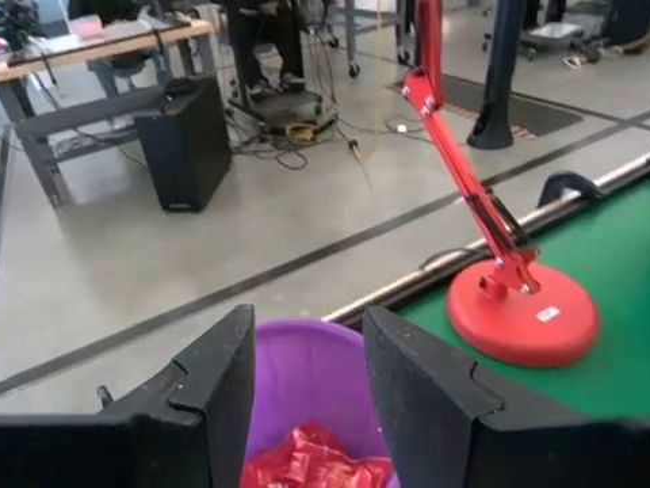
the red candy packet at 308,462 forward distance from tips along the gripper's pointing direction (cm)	16.2
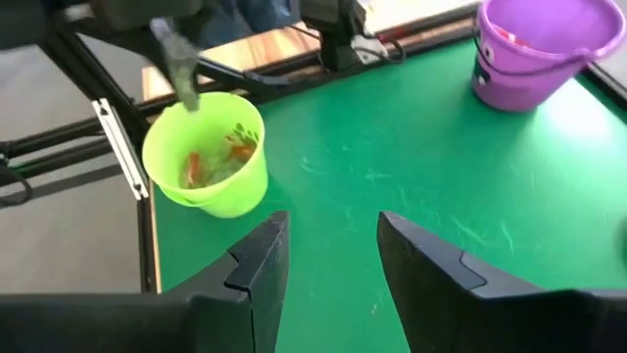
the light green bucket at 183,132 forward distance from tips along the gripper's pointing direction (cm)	32.5
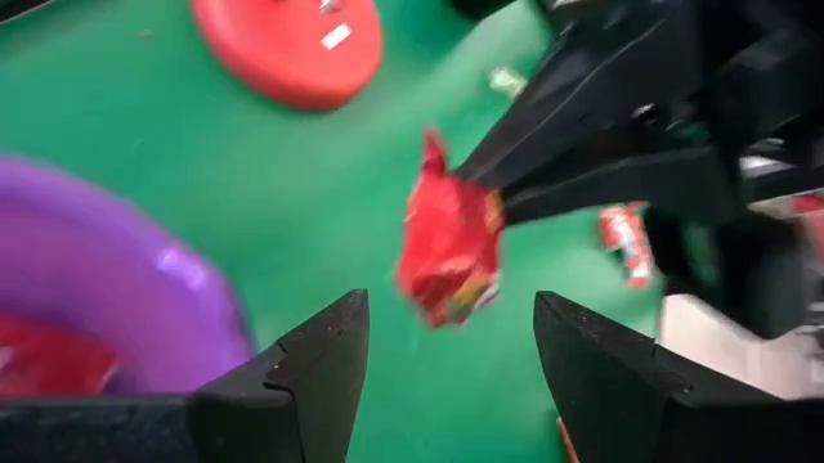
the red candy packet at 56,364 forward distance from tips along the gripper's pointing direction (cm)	5.0
